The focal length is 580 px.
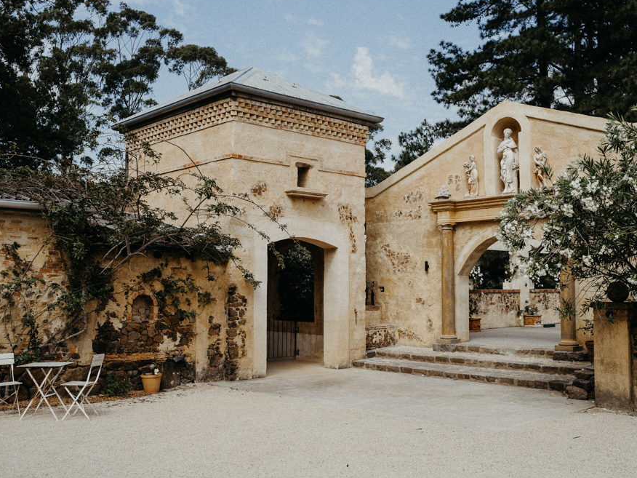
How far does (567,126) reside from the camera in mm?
11582

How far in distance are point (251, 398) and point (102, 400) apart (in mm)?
2261

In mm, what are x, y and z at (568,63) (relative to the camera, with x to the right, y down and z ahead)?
(8453, -5930, 19486)

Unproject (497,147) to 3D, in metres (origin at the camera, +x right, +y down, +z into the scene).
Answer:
(3.97, -2.04, 12.84)

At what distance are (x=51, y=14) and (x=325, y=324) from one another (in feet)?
49.4

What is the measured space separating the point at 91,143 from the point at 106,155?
31 centimetres

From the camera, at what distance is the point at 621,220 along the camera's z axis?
719 centimetres

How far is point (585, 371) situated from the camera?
32.5ft

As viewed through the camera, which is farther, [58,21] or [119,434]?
[58,21]

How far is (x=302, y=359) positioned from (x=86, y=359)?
19.5 feet

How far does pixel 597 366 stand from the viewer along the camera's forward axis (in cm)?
808

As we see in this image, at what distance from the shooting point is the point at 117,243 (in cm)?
915

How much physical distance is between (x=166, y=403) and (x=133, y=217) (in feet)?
10.7

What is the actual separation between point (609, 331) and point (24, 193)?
880cm

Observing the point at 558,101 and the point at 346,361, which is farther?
the point at 558,101

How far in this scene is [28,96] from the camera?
1790 centimetres

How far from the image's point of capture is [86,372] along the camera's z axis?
9152 mm

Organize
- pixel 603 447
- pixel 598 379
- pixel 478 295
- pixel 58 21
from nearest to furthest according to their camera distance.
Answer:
pixel 603 447 → pixel 598 379 → pixel 478 295 → pixel 58 21

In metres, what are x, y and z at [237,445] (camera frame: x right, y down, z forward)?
(-0.88, 2.25, 6.37)

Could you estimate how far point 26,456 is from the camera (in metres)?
5.97

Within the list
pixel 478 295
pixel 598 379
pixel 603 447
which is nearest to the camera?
pixel 603 447

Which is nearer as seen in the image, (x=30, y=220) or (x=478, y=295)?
(x=30, y=220)

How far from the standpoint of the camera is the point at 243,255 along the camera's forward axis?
11.1 meters
